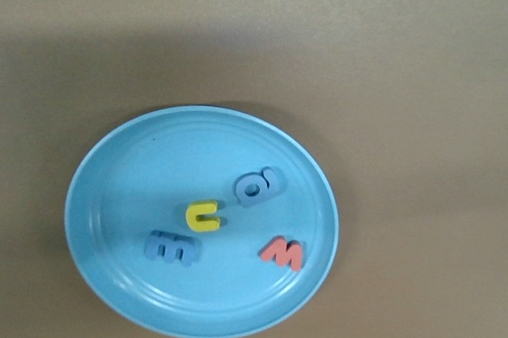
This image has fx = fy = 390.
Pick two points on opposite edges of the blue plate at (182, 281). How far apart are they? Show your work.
True size ≈ 19.4 cm
Opposite edges: (65, 223), (337, 223)
Size in pixels = 337 − 65 = 272 px
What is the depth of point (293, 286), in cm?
33.1
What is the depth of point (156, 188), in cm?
28.3
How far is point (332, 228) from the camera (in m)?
0.299
